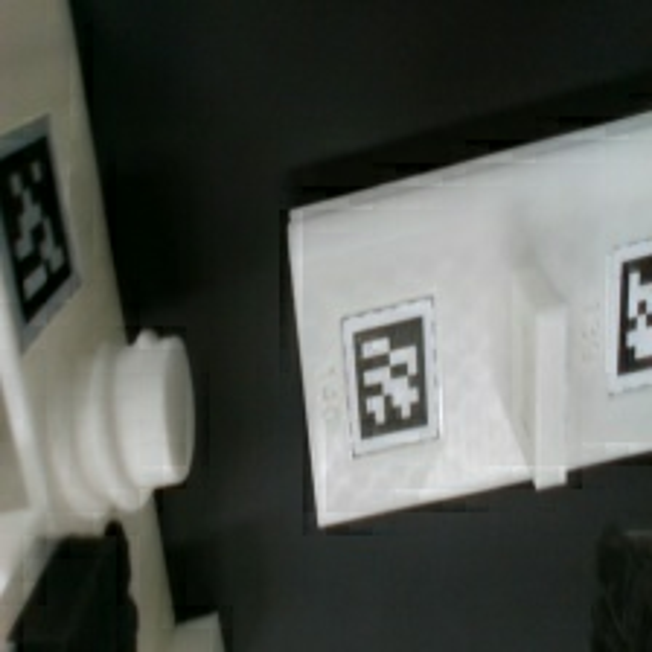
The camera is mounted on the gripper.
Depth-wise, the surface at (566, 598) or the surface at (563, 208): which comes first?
surface at (563, 208)
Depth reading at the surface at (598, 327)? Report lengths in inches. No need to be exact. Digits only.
5
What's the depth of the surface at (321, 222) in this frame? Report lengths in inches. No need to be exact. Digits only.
5
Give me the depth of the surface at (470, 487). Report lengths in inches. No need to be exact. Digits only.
6
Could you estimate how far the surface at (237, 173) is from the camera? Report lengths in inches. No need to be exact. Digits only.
5
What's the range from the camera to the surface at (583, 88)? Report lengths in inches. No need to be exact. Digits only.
5
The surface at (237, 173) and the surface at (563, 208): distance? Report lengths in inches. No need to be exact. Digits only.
4
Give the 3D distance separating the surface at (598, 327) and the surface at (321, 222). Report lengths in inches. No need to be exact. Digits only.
3
